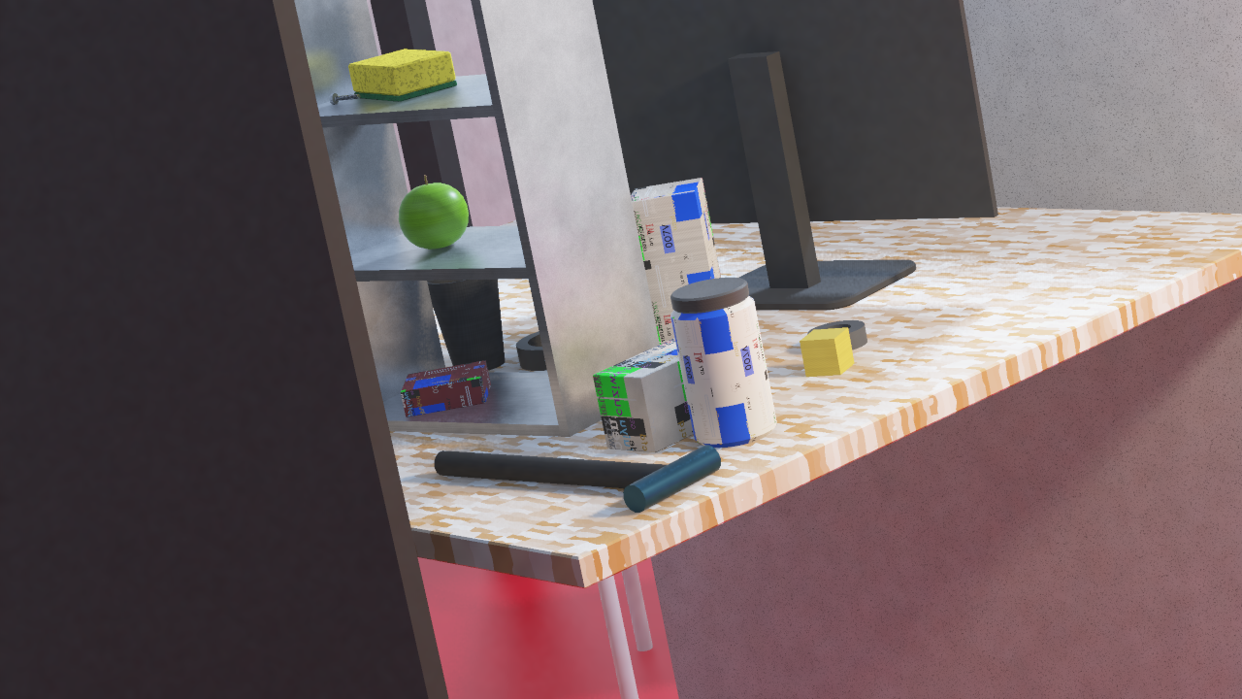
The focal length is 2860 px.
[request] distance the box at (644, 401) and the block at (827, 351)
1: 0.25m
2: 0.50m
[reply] 1
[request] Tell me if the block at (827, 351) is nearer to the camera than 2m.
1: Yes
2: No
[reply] 2
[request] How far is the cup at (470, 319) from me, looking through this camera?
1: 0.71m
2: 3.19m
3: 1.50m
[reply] 2
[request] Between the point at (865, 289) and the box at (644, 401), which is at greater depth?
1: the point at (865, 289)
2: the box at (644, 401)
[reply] 1
